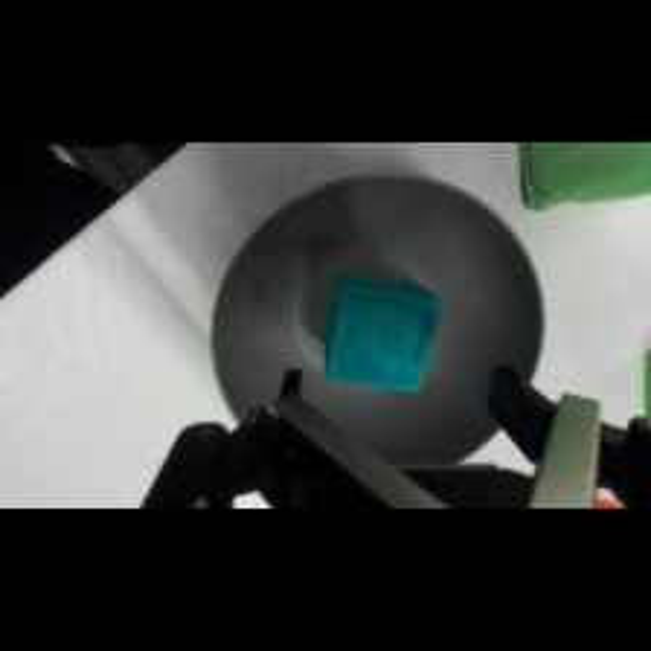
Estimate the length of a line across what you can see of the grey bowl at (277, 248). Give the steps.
Real span ≈ 16.8 cm
Edges: (231, 267), (535, 357)
Span in pixels = √((535 - 231)² + (357 - 267)²) = 317 px
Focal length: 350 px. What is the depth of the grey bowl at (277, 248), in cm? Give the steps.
Depth = focal length × real span / span in pixels = 350 × 16.8 / 317 = 18.5 cm
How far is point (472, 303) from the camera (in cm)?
22.0
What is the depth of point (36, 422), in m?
0.26
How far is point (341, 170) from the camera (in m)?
0.21
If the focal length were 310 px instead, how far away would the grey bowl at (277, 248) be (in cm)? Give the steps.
Depth = focal length × real span / span in pixels = 310 × 16.8 / 317 = 16.4 cm
